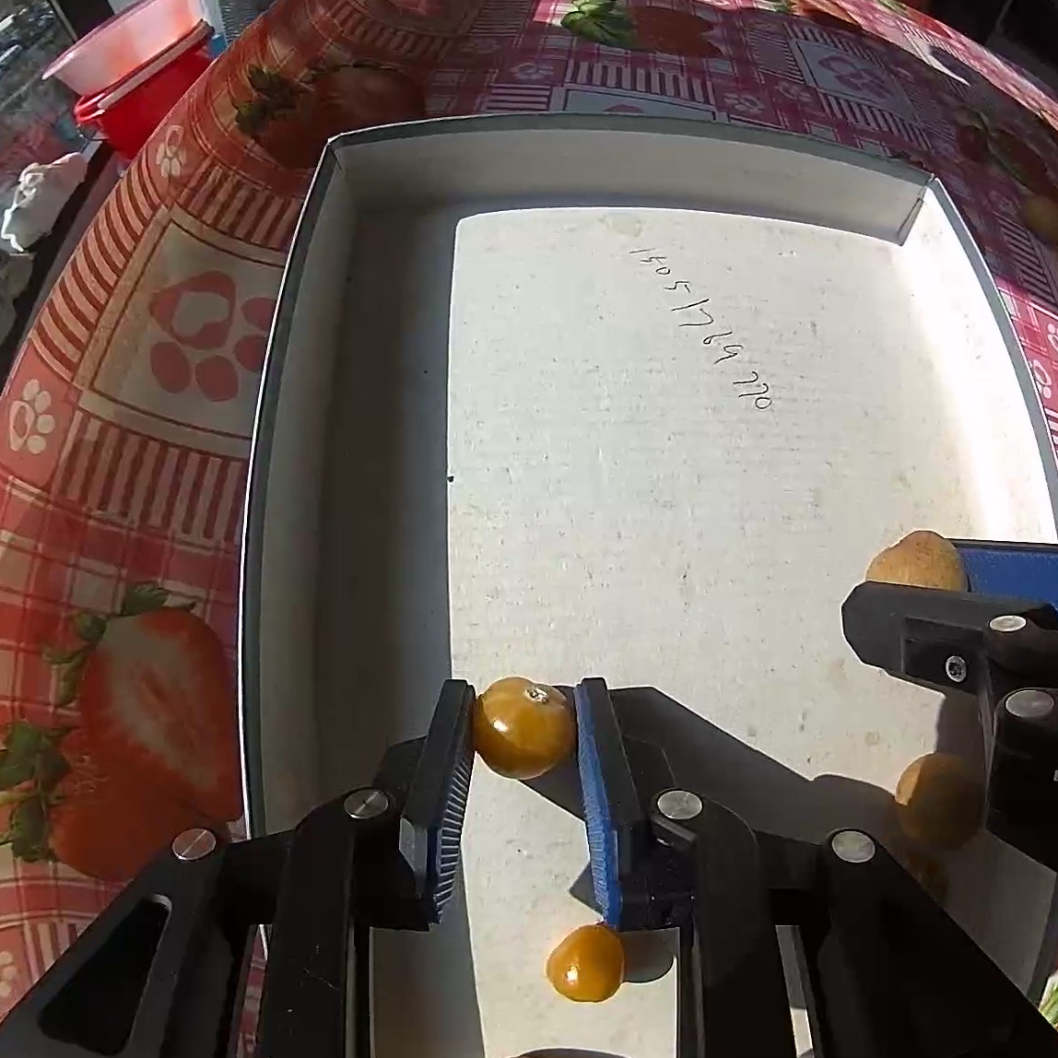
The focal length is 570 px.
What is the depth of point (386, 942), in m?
0.118
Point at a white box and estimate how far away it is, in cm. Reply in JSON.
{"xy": [299, 309], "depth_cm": 12.7}
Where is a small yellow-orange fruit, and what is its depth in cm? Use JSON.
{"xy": [523, 725], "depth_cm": 10.8}
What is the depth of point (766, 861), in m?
0.067
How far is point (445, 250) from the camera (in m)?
0.159
